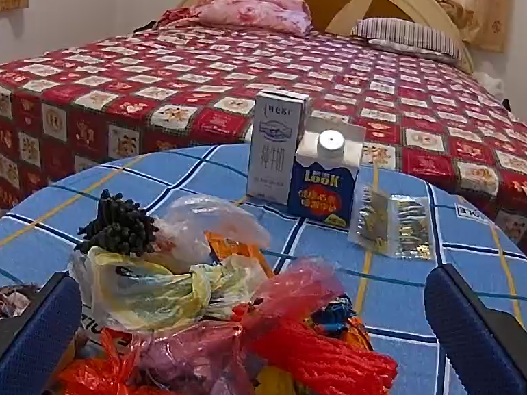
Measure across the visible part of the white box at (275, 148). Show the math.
Real size ≈ 5.4 cm
Edges: (251, 145), (295, 151)
Apparent size = √((295 − 251)² + (151 − 145)²) = 44 px
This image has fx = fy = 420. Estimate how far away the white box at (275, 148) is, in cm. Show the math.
Distance from the camera = focal length × real size ÷ apparent size = 420 × 5.4 ÷ 44 = 51.5 cm
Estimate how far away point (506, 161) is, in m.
0.72
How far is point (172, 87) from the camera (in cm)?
98.1
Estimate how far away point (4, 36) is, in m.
2.03
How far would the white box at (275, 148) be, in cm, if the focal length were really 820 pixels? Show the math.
Distance from the camera = focal length × real size ÷ apparent size = 820 × 5.4 ÷ 44 = 100.6 cm
